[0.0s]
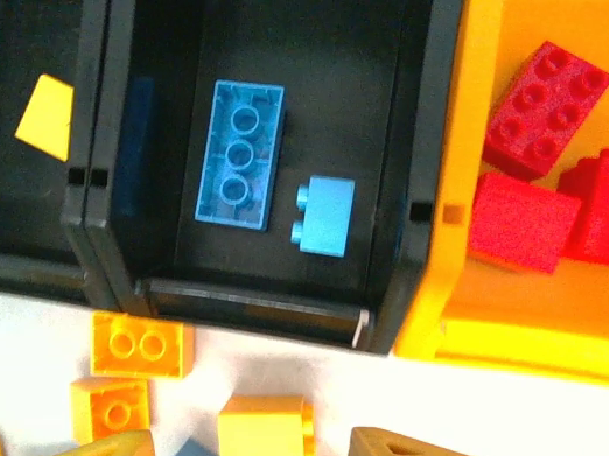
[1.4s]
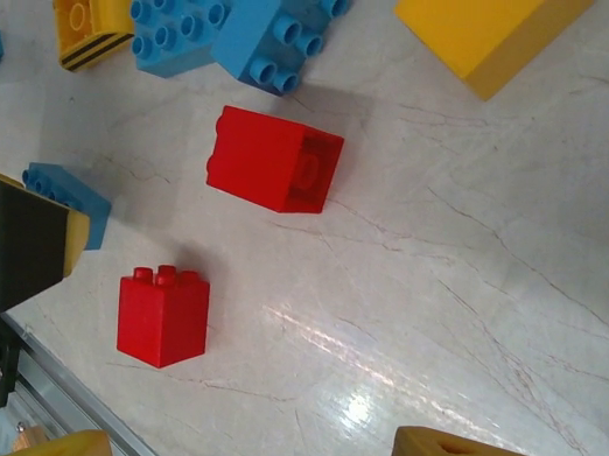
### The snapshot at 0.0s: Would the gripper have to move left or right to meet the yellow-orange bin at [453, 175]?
My answer: right.

